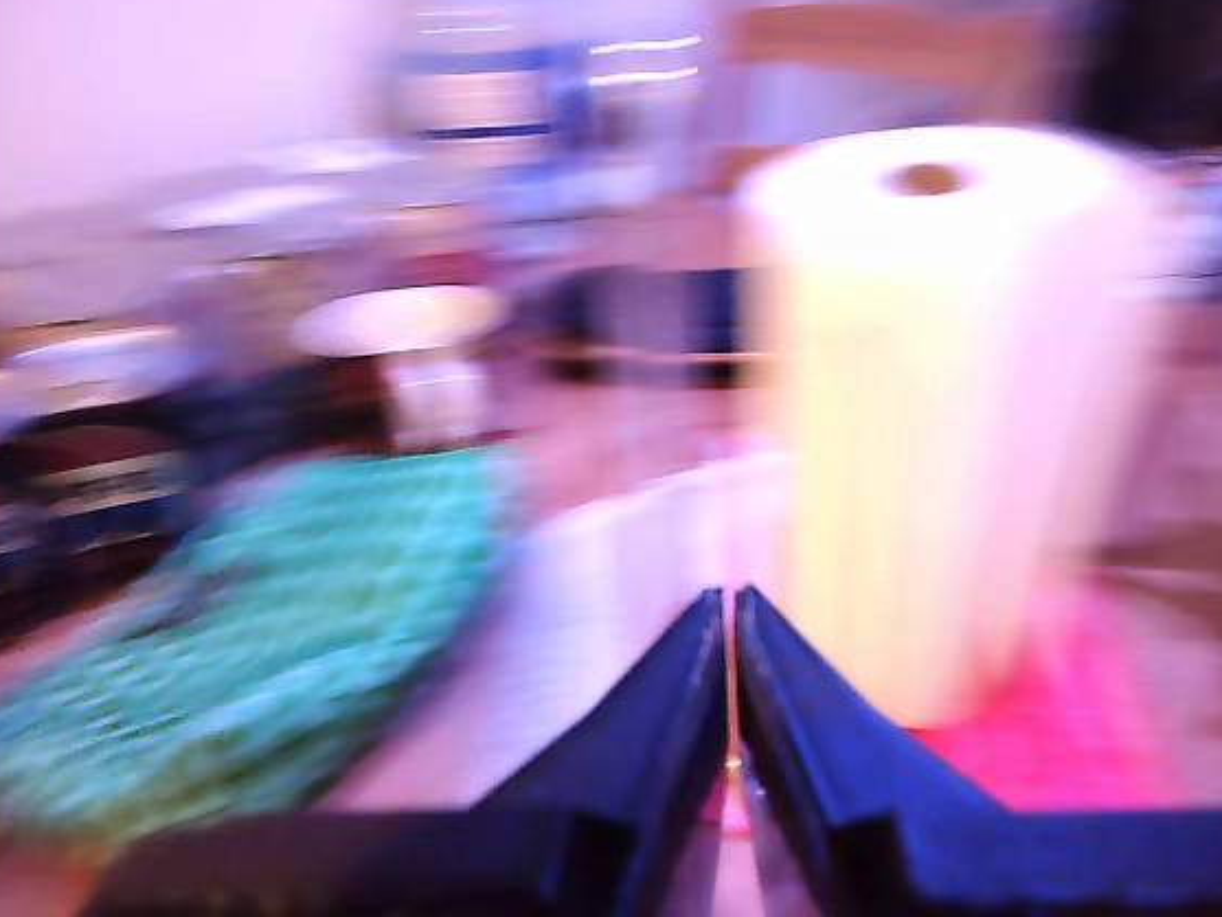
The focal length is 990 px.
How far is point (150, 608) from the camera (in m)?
0.440
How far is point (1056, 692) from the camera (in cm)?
40.3
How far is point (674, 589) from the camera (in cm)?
45.8
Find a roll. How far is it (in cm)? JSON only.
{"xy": [951, 312], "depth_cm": 28.8}
